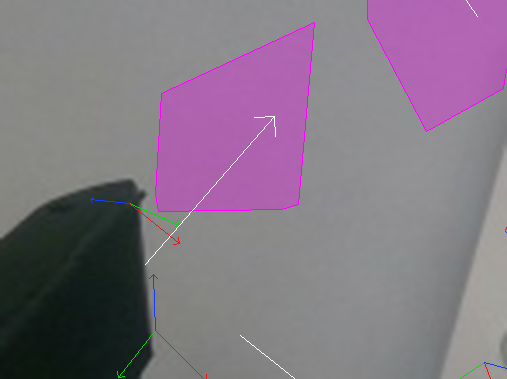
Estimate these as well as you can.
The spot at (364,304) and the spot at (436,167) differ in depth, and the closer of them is the spot at (364,304).
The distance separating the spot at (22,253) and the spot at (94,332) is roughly 1 cm.
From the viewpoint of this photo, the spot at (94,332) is 8 cm away.
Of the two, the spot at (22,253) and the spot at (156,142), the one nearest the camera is the spot at (22,253).
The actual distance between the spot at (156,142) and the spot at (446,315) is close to 9 cm.
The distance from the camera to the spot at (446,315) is 17 cm.
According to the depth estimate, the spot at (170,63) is 24 cm from the camera.
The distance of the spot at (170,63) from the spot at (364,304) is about 11 cm.
